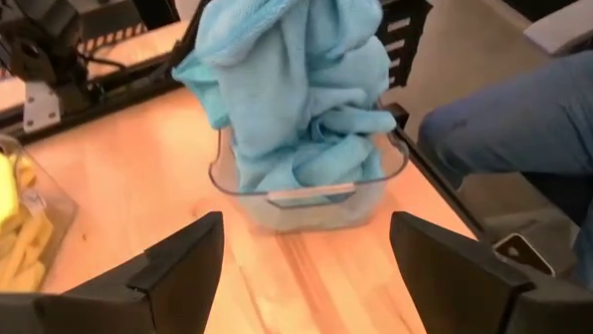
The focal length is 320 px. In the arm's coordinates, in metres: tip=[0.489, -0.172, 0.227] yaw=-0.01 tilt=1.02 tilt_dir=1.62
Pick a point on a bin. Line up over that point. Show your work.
Bin: at (306, 196)
Where the gripper would land: below the picture
Error right in the picture ≈ -0.001 m
Error up in the picture ≈ 0.105 m
Picture right, in the arm's axes = (cos(yaw), sin(yaw)) = (cos(-0.01), sin(-0.01)) = (1.000, -0.010)
Picture up, in the arm's axes = (-sin(yaw), cos(yaw)) = (0.010, 1.000)
Move = error right · picture right + error up · picture up = -0.001 · (1.000, -0.010) + 0.105 · (0.010, 1.000) = (0.000, 0.105) m
Goal = tip + move = (0.489, -0.172) + (0.000, 0.105) = (0.489, -0.067) m
Length of the move = √(0.000² + 0.105²) = 0.105 m
Already lined up (within 0.02 m)? 0.105 ≥ 0.02, so no
